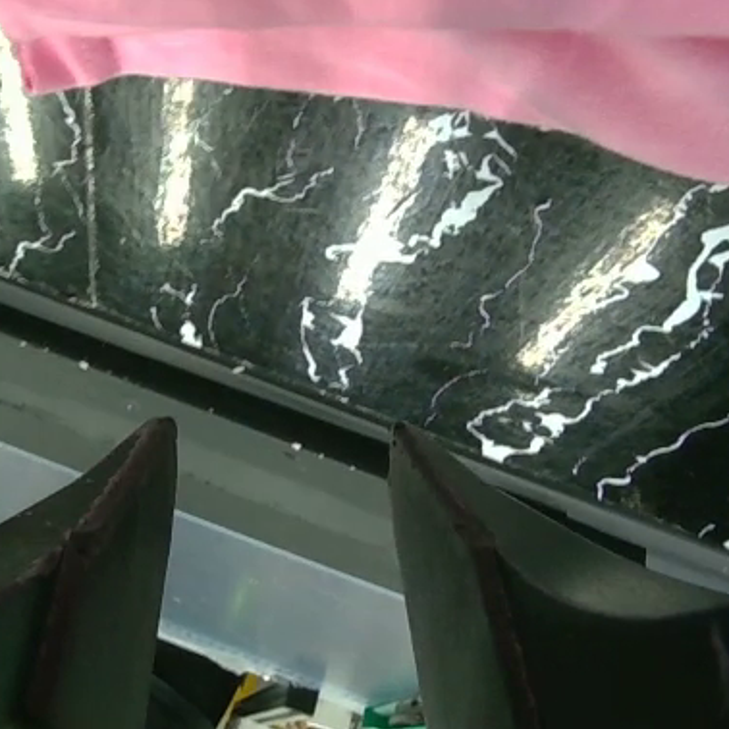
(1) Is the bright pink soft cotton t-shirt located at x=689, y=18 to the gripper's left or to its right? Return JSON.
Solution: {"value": "right"}
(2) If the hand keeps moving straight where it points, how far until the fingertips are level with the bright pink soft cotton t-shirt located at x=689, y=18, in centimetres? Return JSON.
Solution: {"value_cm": 1.2}
